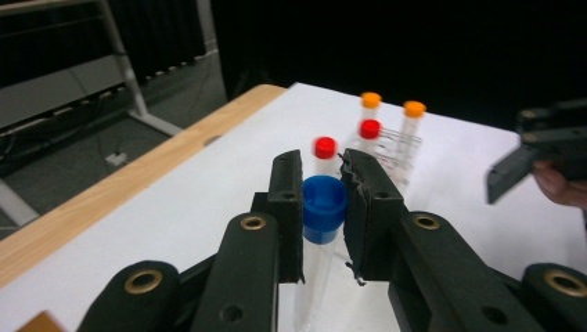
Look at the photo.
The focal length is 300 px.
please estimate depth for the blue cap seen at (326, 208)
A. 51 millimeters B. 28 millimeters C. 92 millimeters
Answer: C. 92 millimeters
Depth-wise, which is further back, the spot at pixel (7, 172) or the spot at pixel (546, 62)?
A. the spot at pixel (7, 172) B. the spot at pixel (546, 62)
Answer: A. the spot at pixel (7, 172)
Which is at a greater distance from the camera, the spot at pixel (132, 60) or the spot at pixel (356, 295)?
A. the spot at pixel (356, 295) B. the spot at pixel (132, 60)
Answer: B. the spot at pixel (132, 60)
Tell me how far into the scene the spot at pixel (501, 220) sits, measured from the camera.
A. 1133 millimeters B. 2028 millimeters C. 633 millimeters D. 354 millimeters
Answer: D. 354 millimeters
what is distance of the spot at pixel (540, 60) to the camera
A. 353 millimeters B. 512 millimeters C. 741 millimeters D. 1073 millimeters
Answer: C. 741 millimeters
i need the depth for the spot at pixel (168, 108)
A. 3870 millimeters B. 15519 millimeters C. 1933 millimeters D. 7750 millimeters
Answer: C. 1933 millimeters
